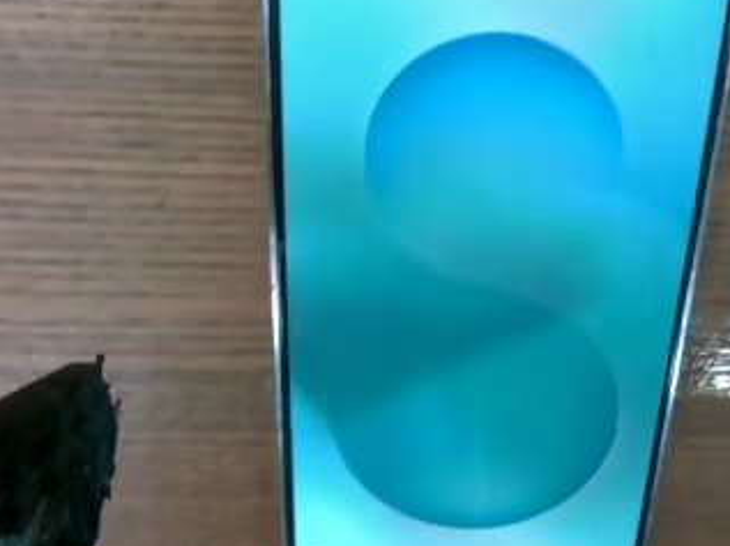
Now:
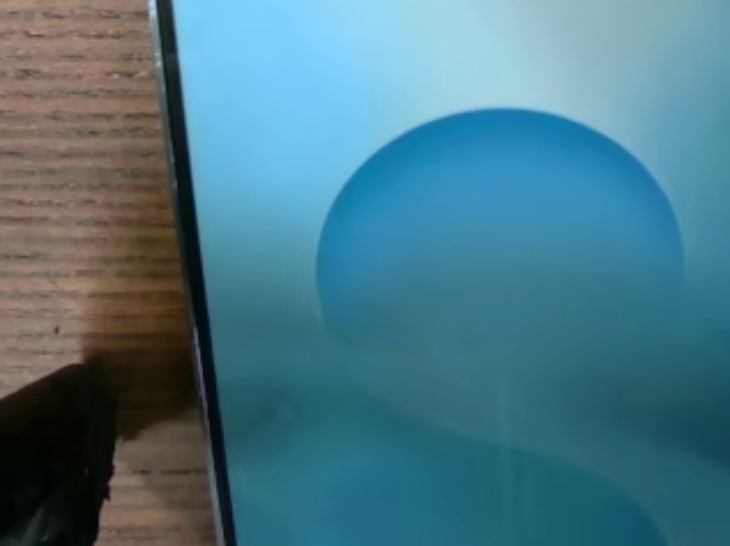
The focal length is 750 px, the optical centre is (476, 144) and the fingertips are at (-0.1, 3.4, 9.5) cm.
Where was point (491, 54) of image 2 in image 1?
out of view
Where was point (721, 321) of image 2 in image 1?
[650, 195]
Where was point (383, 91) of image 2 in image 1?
[417, 18]
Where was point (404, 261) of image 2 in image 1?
[427, 147]
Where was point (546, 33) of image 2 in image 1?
out of view
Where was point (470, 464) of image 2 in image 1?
[472, 305]
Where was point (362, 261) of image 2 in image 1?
[399, 144]
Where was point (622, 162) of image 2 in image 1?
[582, 74]
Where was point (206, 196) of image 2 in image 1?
[290, 95]
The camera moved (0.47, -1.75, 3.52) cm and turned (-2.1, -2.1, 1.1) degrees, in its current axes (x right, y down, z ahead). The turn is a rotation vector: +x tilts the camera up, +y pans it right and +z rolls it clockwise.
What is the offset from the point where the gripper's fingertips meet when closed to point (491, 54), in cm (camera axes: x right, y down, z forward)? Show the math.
In image 1: out of view, so can't triangulate
Depth by eye ~ 7.6 cm
Right of the camera = (x - centre x) * depth / focal length = (491 - 476) * 7.6 / 750 = 0.2 cm
Down from the camera = (y - centre y) * depth / focal length = (54 - 144) * 7.6 / 750 = -0.9 cm
Offset = (right, down, depth) - fingertips = (0.2, -0.9, 7.6) - (-0.1, 3.4, 9.5) = (0.3, -4.3, -1.9) cm
Between the fingers? no
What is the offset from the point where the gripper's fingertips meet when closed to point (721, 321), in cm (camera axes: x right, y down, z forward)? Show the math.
In image 1: (650, 195)
Lens distortion: small
Corrected for the turn = (650, 195) rotated by (2.1, 2.1, -1.1) degrees = (680, 164)
Shift in y = 164 - 321 = -157 px
Pixels from centre = 164 - 144 = 20 px
Depth = (focal length * move down - pixels from centre * move ahead) / shift = (750 * (-1.75) - 20 * 3.52) / (-157) = (-1312.5 - 70.4) / (-157) = -1382.9 / (-157) = 8.8 cm
Right of the camera = (x - centre x) * depth / focal length = (721 - 476) * 8.8 / 750 = 2.9 cm
Down from the camera = (y - centre y) * depth / focal length = (321 - 144) * 8.8 / 750 = 2.1 cm
Offset = (right, down, depth) - fingertips = (2.9, 2.1, 8.8) - (-0.1, 3.4, 9.5) = (3.0, -1.3, -0.7) cm
Between the fingers? maybe
